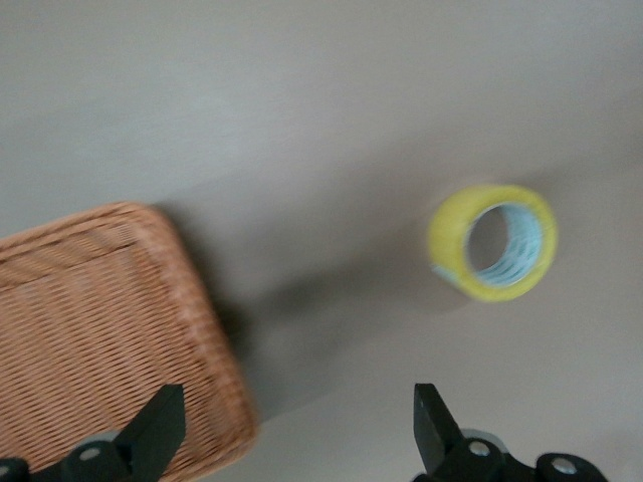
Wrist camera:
Find the distance between point (343, 219) and the camera. ~37.6 cm
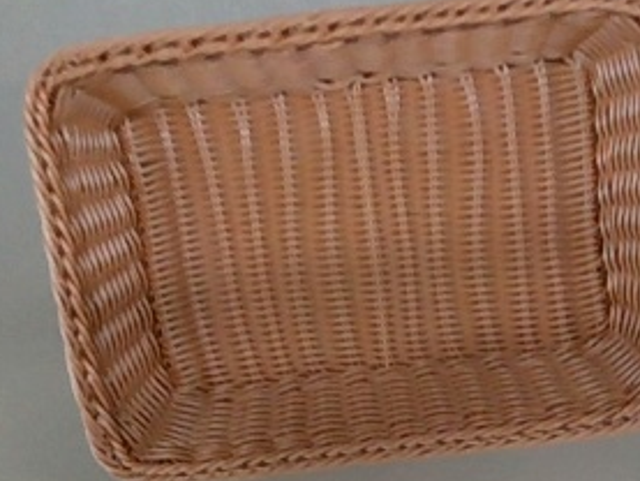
Find the distance between point (421, 142) and the camera. ~51.3 cm
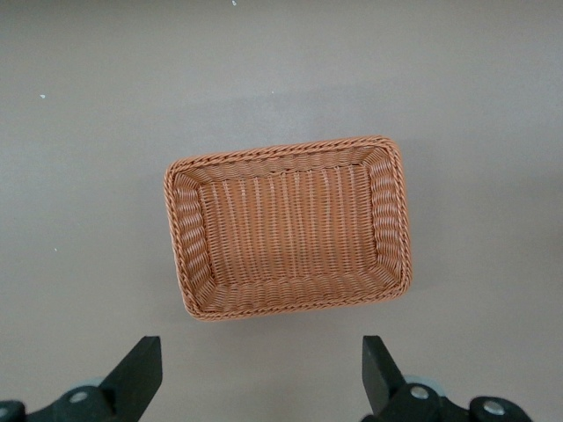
Find the distance between point (427, 390) and the camera. ~10.4 cm
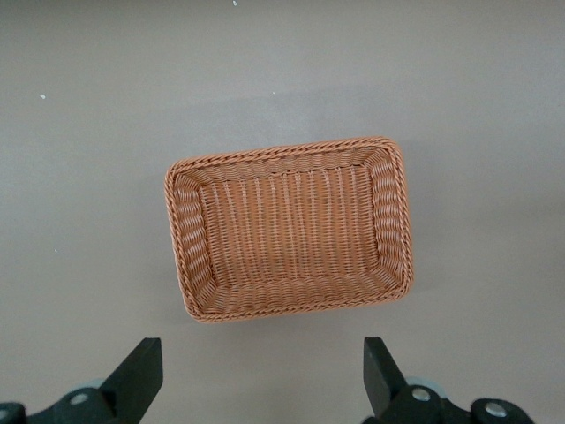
Find the distance between point (162, 60) and the camera. ~52.2 cm
